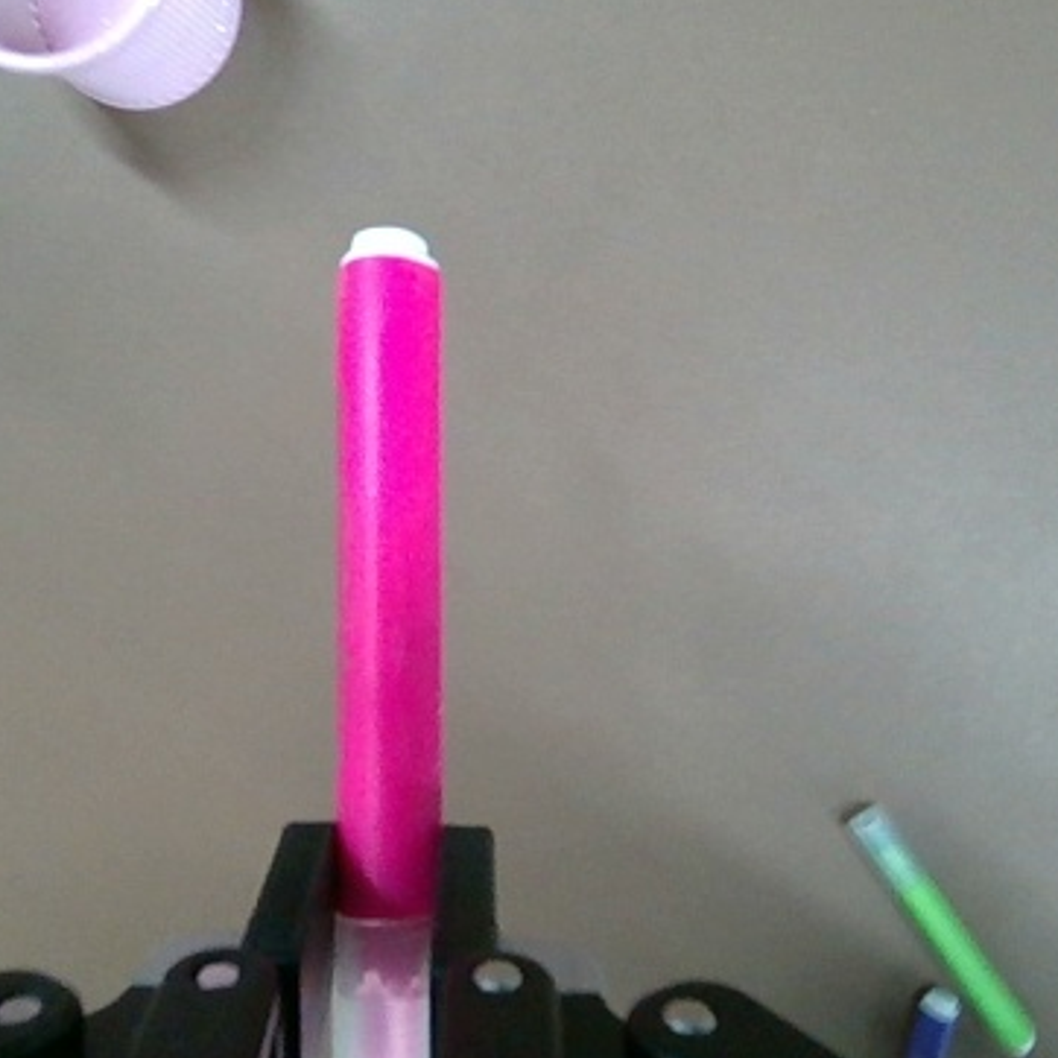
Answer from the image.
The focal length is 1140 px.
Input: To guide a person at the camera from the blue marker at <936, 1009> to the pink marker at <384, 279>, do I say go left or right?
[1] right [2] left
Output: 2
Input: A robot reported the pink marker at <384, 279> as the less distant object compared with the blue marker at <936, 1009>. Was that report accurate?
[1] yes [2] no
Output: 1
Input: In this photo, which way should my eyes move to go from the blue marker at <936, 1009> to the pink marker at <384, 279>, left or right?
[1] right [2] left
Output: 2
